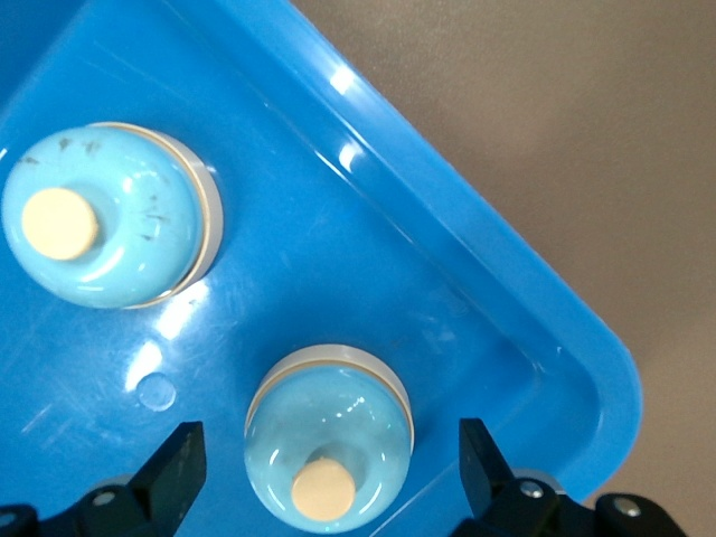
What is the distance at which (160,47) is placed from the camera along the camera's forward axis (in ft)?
0.493

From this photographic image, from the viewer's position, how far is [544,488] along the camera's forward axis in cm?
10.3

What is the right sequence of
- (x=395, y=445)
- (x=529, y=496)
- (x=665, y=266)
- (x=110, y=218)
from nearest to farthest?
1. (x=529, y=496)
2. (x=110, y=218)
3. (x=395, y=445)
4. (x=665, y=266)

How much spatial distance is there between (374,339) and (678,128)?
0.451 feet

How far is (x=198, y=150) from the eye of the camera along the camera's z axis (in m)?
0.157

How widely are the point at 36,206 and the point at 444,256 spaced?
122 millimetres

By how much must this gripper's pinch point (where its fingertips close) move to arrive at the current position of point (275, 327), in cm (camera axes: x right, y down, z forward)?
(-2.2, -3.8, 0.4)

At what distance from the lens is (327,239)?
162mm

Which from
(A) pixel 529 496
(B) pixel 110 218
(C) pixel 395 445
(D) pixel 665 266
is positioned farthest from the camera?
(D) pixel 665 266

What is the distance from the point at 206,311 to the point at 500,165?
0.125 metres

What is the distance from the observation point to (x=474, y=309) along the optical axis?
164 millimetres

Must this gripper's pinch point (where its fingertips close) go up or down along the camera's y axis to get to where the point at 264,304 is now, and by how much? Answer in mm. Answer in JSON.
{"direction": "up", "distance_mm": 46}

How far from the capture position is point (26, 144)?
15.6cm

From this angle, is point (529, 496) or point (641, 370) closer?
point (529, 496)

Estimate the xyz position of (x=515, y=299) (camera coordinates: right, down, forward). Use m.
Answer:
(0.049, 0.009, 0.137)

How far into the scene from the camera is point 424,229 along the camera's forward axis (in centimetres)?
14.3

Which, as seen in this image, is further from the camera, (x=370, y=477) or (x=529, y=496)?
(x=370, y=477)

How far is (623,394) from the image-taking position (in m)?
0.141

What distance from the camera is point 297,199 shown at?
15.9 cm

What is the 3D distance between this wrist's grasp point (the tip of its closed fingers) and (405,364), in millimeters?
37

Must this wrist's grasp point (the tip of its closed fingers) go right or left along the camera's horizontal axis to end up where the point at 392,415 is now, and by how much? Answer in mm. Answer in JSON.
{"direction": "right", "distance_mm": 22}

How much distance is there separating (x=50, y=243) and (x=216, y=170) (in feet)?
0.194

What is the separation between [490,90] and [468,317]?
84mm

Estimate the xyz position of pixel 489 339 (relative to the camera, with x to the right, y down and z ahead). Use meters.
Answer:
(0.050, 0.027, 0.167)

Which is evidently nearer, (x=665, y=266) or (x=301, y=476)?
(x=301, y=476)

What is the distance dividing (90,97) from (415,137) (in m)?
0.118

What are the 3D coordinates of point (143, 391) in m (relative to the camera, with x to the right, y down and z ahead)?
(-0.087, 0.048, 0.172)
